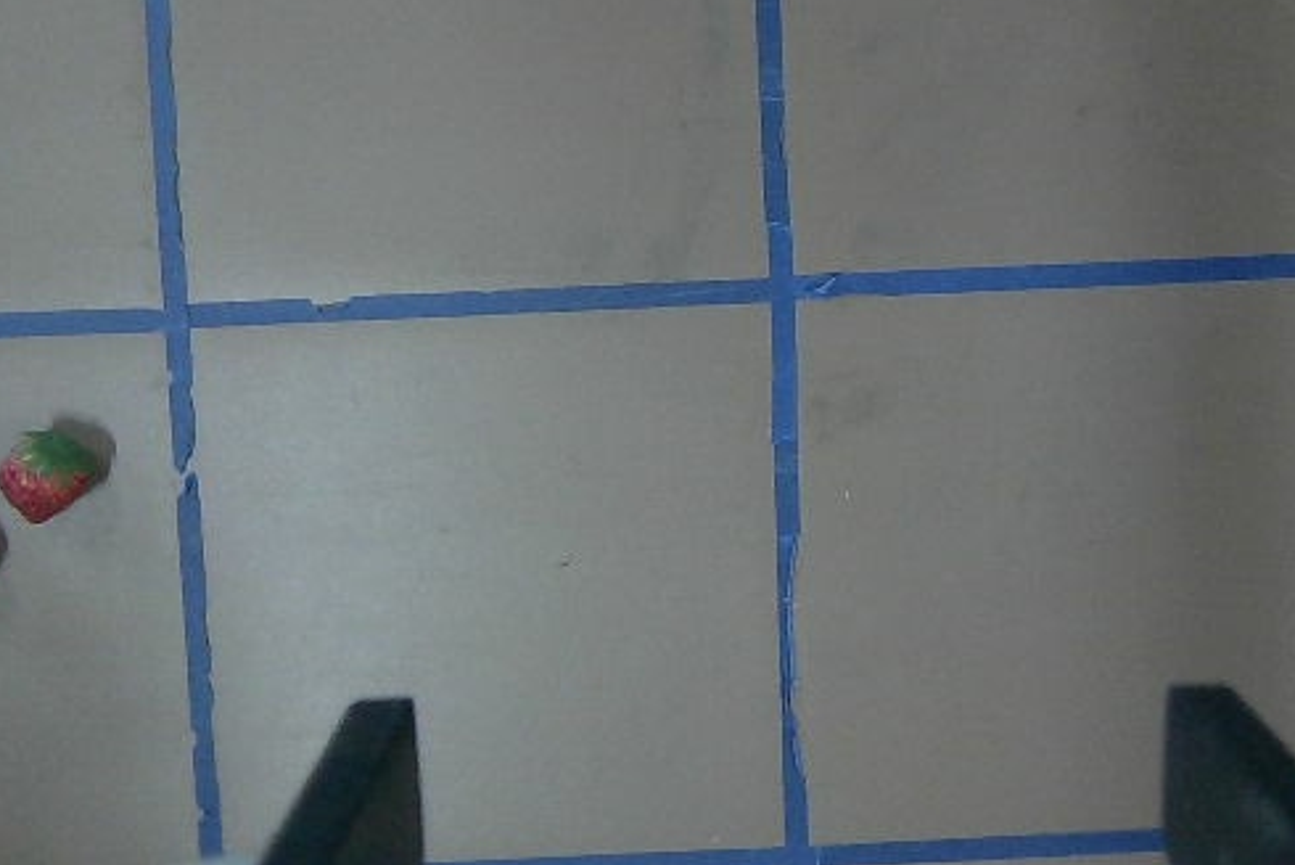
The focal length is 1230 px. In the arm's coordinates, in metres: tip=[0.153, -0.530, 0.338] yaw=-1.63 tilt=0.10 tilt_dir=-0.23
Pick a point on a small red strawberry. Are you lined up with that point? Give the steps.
Small red strawberry: at (48, 472)
Where the gripper would land: (716, 420)
Gap right in the picture ≈ -0.257 m
Gap up in the picture ≈ -0.010 m
Picture right, in the arm's axes = (cos(yaw), sin(yaw)) = (cos(-1.63), sin(-1.63)) = (-0.059, -0.998)
Picture up, in the arm's axes = (-sin(yaw), cos(yaw)) = (0.998, -0.059)
Move = gap right × picture right + gap up × picture up = -0.257 × (-0.059, -0.998) + (-0.010) × (0.998, -0.059) = (0.005, 0.257) m
Goal = tip + move = (0.153, -0.530) + (0.005, 0.257) = (0.158, -0.273) m
Length of the move = √(0.005² + 0.257²) = 0.257 m
Lined up (within 0.02 m)? 0.257 ≥ 0.02, so no
